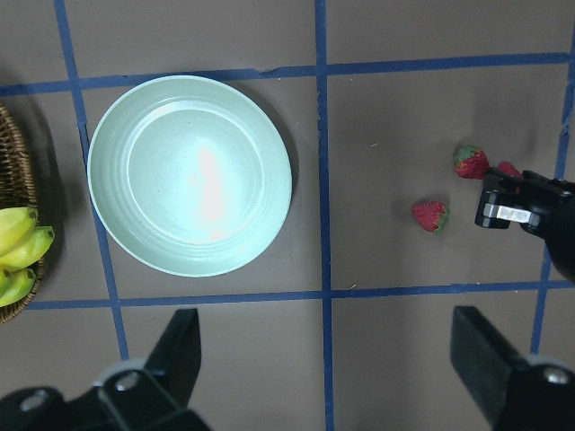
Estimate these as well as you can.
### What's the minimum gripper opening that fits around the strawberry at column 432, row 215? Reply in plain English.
About 33 millimetres.

